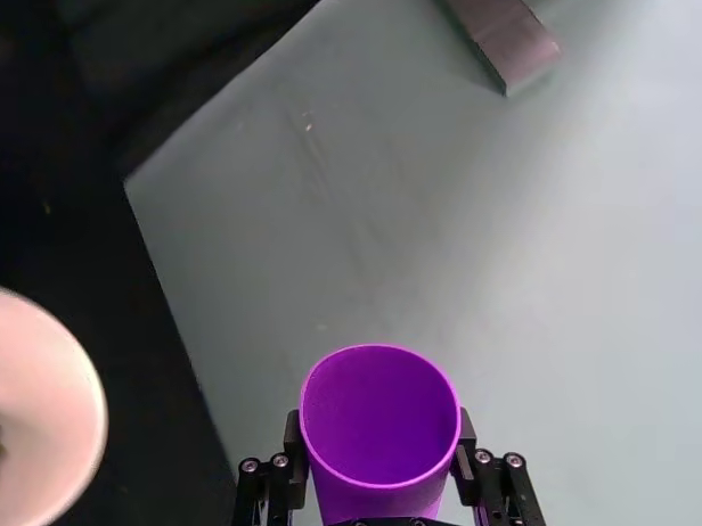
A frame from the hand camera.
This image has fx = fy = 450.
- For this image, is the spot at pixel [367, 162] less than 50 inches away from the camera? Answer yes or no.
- Yes.
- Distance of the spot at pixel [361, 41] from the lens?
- Around 78.2 centimeters.
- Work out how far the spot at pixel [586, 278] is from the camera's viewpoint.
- Around 63.5 centimeters.
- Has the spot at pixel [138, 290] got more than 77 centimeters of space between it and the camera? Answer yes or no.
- No.
